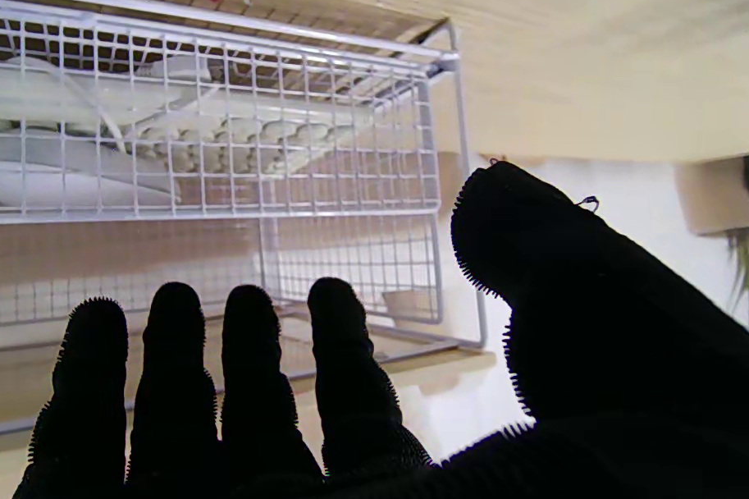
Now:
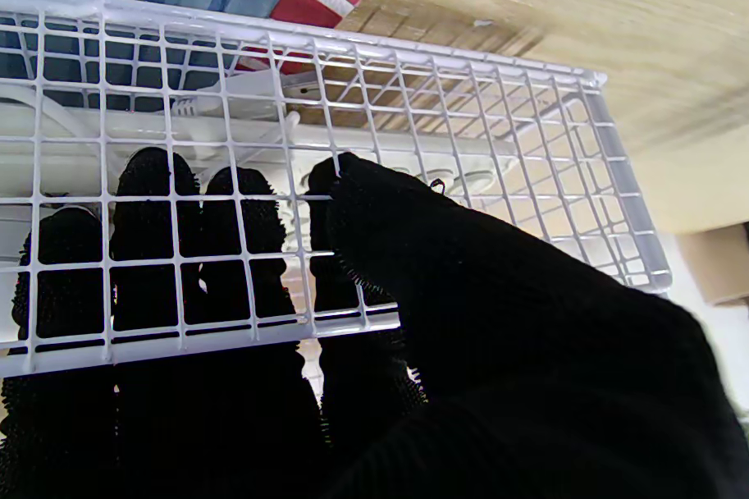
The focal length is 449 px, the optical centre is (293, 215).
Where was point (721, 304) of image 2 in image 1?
[704, 235]
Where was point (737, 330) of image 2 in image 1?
[714, 259]
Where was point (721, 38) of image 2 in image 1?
out of view
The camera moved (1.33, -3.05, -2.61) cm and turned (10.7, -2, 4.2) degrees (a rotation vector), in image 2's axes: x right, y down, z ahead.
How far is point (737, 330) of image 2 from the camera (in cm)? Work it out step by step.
Same point in image 1: (714, 259)
Lens distortion: too large to triangulate
Depth ≈ 71.7 cm
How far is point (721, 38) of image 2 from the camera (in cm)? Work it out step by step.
Same point in image 1: out of view, so can't triangulate
Depth ≈ 18.9 cm
